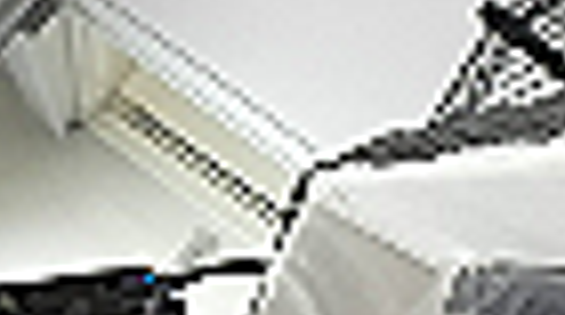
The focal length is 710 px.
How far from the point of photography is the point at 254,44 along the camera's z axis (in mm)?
1340

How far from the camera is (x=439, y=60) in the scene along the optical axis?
1016 mm

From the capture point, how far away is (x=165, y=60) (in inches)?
65.81

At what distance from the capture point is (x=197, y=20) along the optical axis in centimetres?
140.0

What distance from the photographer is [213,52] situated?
4.865ft

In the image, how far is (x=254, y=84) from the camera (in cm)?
150.1

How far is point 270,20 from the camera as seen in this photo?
1223 millimetres
